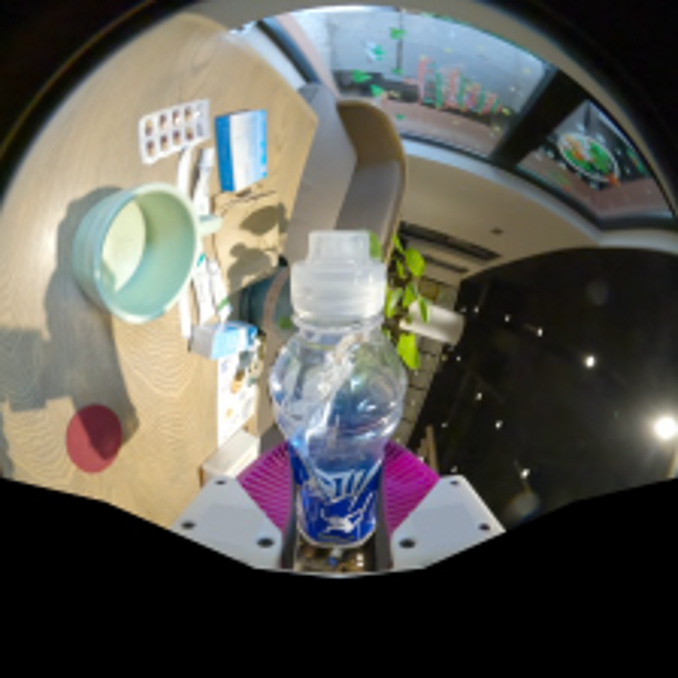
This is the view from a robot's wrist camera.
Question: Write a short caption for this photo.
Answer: Gripper holding a clear plastic bottle indoors

Question: distance the pale green cup located at [140, 249] and the spot at pixel [428, 228]
In m, please. Round it. Digits only.
Answer: 3.68

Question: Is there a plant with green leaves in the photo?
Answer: Yes, there is a plant with green leaves.

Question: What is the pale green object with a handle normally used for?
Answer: It is a mug, normally used for drinking hot drinks such as tea or coffee.

Question: depth from camera for the pale green cup located at [140, 249]
In m, please. Round it. Digits only.
Answer: 0.19

Question: please estimate depth for the spot at pixel [482, 186]
In m, please. Round it. Digits only.
Answer: 1.37

